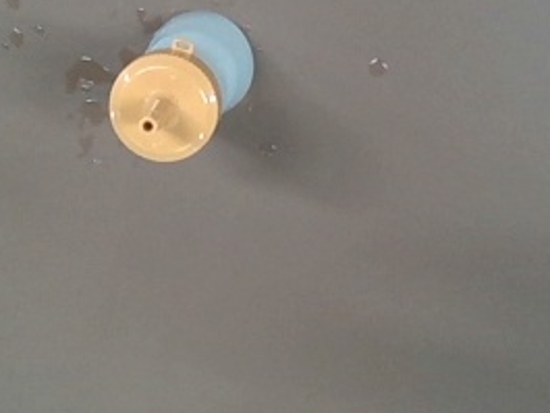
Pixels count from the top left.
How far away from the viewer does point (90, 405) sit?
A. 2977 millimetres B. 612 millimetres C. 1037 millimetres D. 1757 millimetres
B
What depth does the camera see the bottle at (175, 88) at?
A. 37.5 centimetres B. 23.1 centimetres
A
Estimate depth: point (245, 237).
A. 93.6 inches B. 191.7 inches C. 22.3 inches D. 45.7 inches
C
